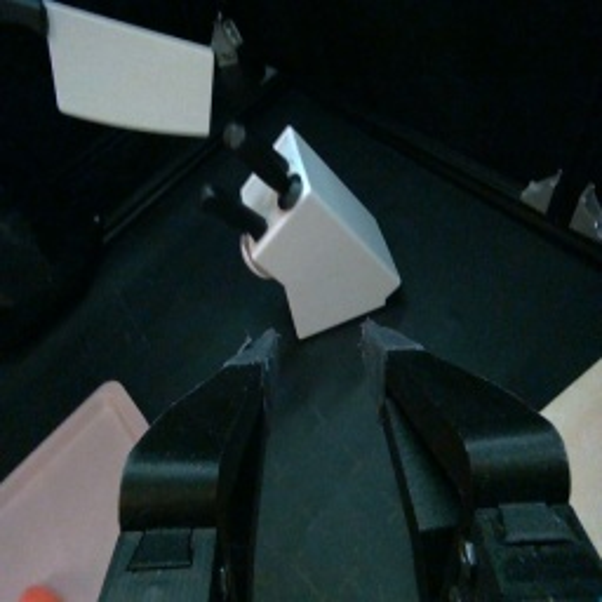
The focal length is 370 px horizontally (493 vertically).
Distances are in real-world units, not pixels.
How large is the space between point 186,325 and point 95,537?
17.2 cm

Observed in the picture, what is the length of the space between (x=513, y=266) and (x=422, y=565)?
32.7 cm

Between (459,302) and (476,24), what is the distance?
19.3 centimetres

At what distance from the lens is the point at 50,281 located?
451mm

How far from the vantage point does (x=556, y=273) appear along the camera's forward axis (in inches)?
13.80

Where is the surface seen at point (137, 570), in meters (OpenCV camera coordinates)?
(-0.030, 0.037, 0.066)

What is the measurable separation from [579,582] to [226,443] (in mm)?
66

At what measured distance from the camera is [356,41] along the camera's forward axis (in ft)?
1.510

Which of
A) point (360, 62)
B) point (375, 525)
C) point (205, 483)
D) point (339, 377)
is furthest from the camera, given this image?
point (360, 62)

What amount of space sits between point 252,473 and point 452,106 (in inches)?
15.72

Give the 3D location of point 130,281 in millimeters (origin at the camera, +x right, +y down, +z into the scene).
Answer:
(-222, -17, 474)

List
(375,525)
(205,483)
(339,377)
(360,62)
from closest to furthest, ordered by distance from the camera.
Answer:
(205,483) → (375,525) → (339,377) → (360,62)

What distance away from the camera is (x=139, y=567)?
67mm

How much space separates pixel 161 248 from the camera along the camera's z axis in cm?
49.5

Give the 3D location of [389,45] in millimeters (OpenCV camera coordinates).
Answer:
(100, -220, 426)

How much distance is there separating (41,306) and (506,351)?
20.33 inches

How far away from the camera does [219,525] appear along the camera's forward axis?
0.071 meters

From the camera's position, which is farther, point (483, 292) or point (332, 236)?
point (483, 292)

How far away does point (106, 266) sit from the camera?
1.637 feet

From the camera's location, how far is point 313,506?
0.956 ft

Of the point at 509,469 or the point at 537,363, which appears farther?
the point at 537,363

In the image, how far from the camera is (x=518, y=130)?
36.0 centimetres

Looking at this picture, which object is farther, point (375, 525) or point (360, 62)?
point (360, 62)
